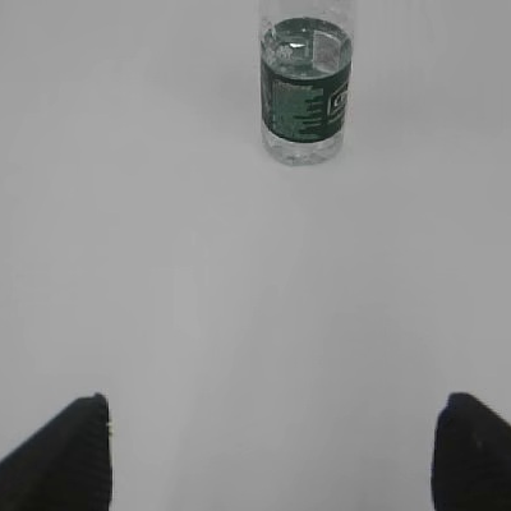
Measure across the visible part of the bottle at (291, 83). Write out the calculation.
Physical size ≈ 5.7 cm
Opposite edges: (259, 83), (349, 83)
Size in the image = 349 - 259 = 90 px
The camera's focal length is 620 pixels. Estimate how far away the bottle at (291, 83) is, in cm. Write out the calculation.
Distance = focal length * physical size / size in the image = 620 * 5.7 / 90 = 39.3 cm
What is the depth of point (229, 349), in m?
0.373
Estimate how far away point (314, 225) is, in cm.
41.9
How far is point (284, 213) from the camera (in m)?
0.424
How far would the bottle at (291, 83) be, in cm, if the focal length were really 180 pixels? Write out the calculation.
Distance = focal length * physical size / size in the image = 180 * 5.7 / 90 = 11.4 cm
